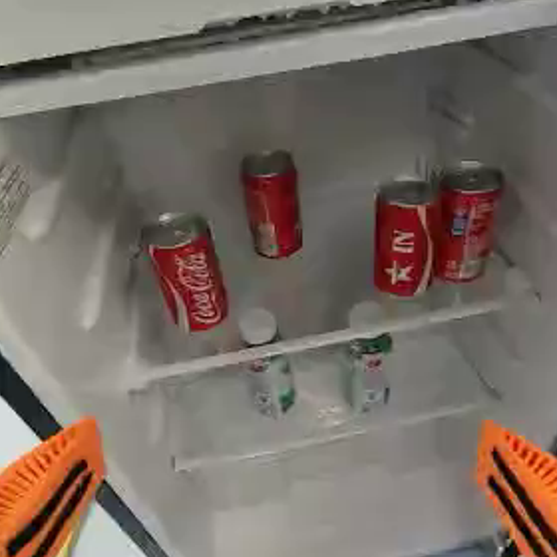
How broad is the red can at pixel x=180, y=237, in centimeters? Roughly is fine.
Approximately 5cm.
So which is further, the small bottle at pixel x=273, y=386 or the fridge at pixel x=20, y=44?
The small bottle.
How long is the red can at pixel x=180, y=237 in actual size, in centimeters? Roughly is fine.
Approximately 11cm.
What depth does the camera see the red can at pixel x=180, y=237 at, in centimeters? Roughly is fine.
Approximately 40cm.
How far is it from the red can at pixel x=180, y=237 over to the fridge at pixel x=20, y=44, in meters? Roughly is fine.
Approximately 0.18m.
